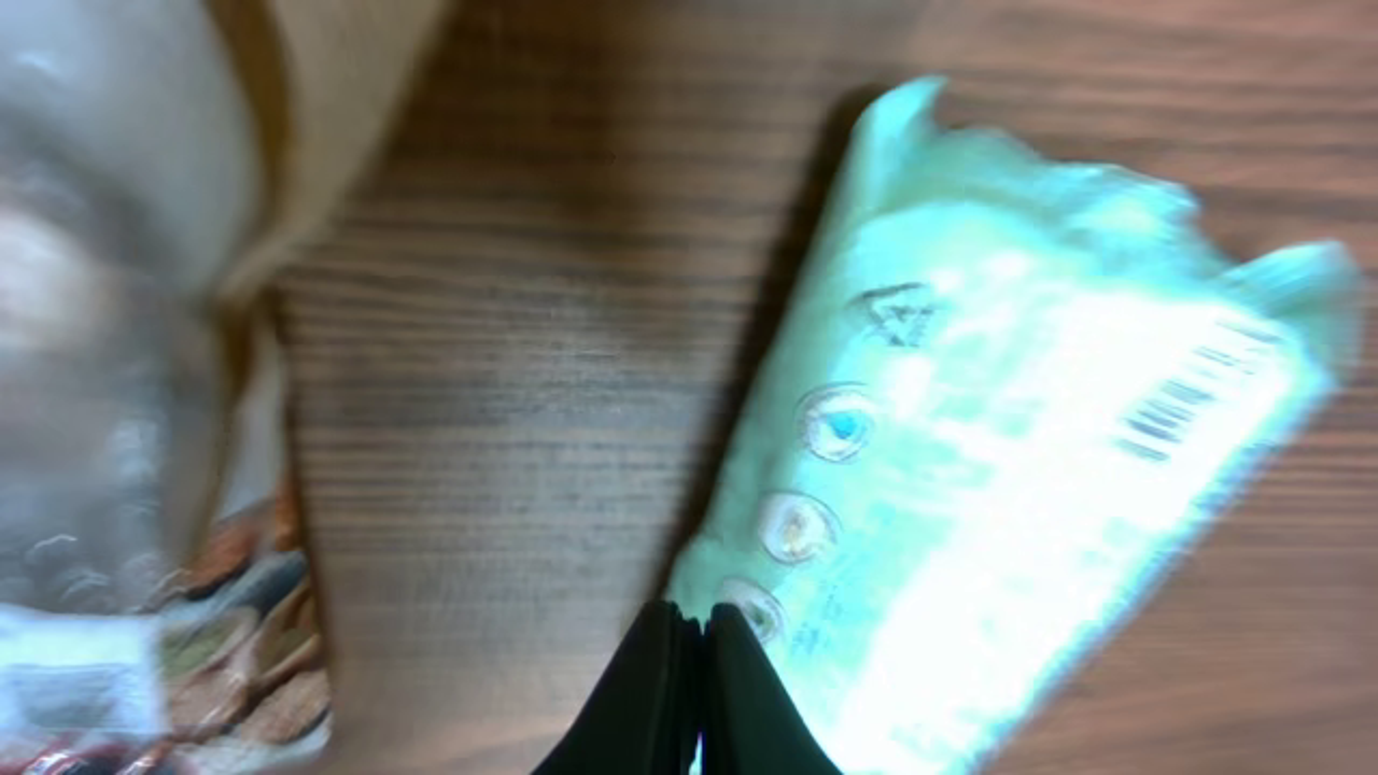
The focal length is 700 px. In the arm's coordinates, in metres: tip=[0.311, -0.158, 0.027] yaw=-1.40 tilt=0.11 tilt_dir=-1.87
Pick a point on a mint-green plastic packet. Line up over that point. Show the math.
Mint-green plastic packet: at (1041, 375)
Spot straight below the gripper: (665, 466)
Gap right in the image ≈ 0.053 m
Gap up in the image ≈ 0.028 m
Image right, in the arm's axes = (cos(yaw), sin(yaw)) = (cos(-1.40), sin(-1.40)) = (0.170, -0.985)
Image up, in the arm's axes = (-sin(yaw), cos(yaw)) = (0.985, 0.170)
Move = gap right · image right + gap up · image up = 0.053 · (0.170, -0.985) + 0.028 · (0.985, 0.170) = (0.037, -0.047) m
Target = tip + move = (0.311, -0.158) + (0.037, -0.047) = (0.348, -0.205) m
Length of the move = √(0.037² + (-0.047)²) = 0.060 m
Lined up before moving (within 0.02 m)? 0.060 ≥ 0.02, so no
